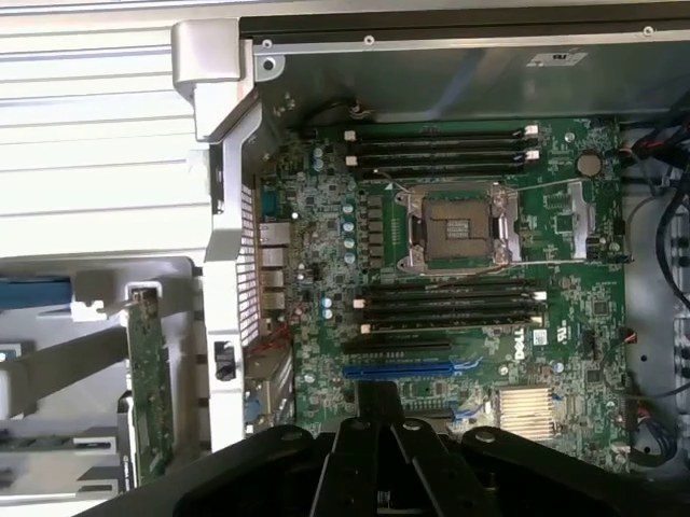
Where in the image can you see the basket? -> I can't tell, because I don't see any basket.
